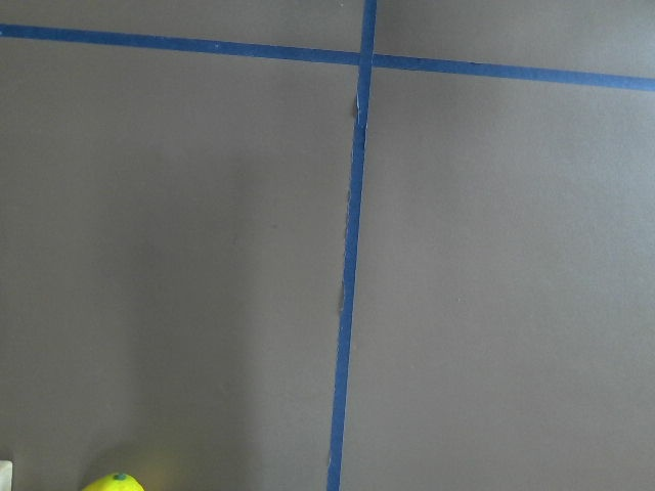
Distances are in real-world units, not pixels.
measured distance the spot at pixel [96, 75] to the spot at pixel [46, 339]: 21.2 centimetres
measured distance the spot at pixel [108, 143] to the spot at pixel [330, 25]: 19.9 centimetres
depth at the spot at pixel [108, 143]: 37.3 centimetres
